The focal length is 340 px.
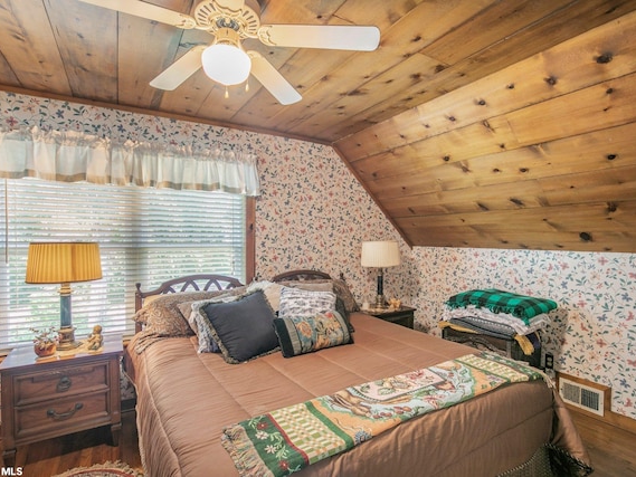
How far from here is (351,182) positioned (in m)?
3.62

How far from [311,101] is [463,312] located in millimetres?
2211

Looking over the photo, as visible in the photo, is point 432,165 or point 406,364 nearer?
point 406,364

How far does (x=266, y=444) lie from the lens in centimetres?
110

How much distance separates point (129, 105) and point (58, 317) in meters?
1.64

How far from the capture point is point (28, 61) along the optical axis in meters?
1.91

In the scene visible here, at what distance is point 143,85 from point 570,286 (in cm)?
348

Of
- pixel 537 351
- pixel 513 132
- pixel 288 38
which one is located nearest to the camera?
pixel 288 38

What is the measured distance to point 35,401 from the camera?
1935 millimetres

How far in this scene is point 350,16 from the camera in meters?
1.55

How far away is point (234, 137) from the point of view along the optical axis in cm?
299

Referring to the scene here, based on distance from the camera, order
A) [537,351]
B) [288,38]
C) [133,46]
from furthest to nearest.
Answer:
[537,351], [133,46], [288,38]

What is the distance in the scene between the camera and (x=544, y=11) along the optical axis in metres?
1.49

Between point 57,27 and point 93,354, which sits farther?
point 93,354

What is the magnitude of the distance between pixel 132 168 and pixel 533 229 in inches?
124

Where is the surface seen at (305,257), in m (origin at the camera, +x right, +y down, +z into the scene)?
(-0.12, 0.19, 3.33)

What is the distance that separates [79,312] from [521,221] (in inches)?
135

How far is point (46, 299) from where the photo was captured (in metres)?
2.34

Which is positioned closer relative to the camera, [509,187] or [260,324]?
[260,324]

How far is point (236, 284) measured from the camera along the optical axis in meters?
2.92

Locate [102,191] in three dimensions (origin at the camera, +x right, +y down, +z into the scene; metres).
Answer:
(-1.61, -0.35, 2.50)

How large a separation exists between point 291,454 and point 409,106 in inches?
92.5

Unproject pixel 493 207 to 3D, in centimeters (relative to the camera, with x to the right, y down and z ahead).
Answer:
(143, -26, 280)
